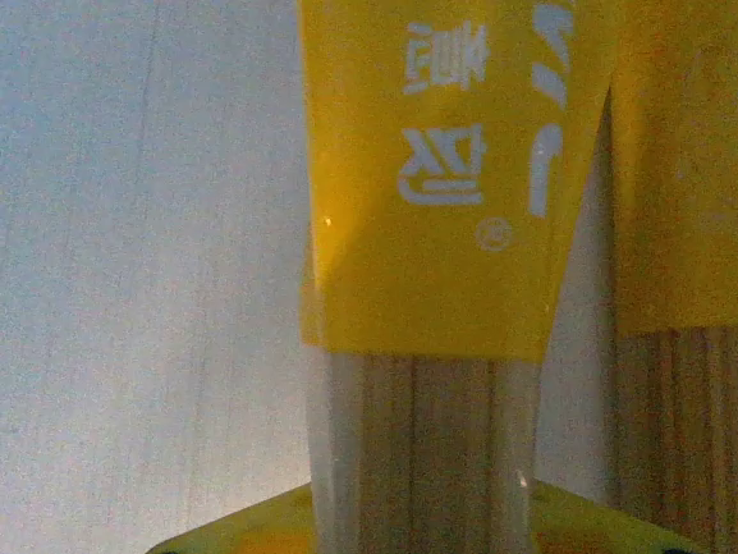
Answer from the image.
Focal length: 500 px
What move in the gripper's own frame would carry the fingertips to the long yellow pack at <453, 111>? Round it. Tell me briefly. 0 centimetres to the right, 7 centimetres up and 1 centimetre back.
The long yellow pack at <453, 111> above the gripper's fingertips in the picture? Yes.
